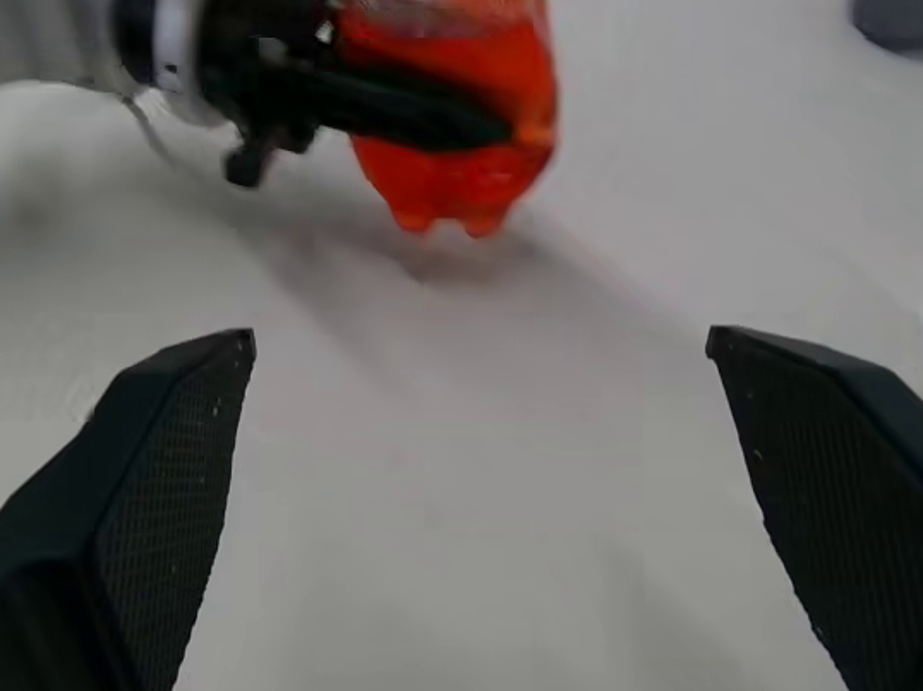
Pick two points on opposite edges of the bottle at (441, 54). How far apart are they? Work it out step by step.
True span: about 7.1 cm
Opposite edges: (356, 64), (552, 43)
Apparent span = sqrt((552 - 356)^2 + (64 - 43)^2) = 197 px
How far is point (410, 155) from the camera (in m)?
0.255
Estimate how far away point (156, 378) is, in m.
0.076
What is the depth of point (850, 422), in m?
0.071
